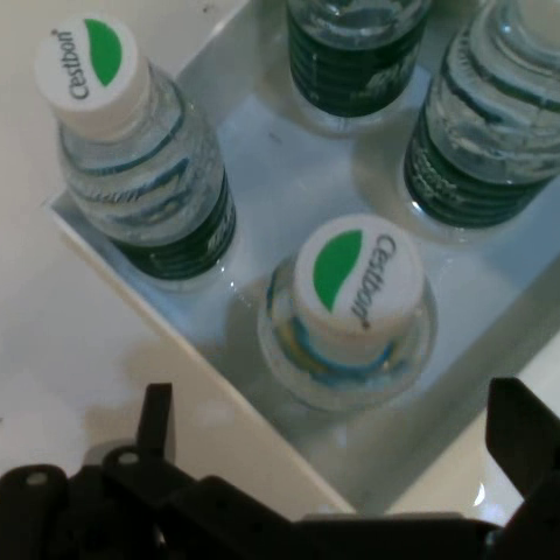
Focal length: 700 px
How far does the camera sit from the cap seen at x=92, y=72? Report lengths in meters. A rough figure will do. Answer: Along the camera's viewing axis, the cap seen at x=92, y=72 is 0.20 m out.
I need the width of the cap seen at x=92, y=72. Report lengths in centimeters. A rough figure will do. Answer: To fit around the cap seen at x=92, y=72, the fingers should spread 3 cm.
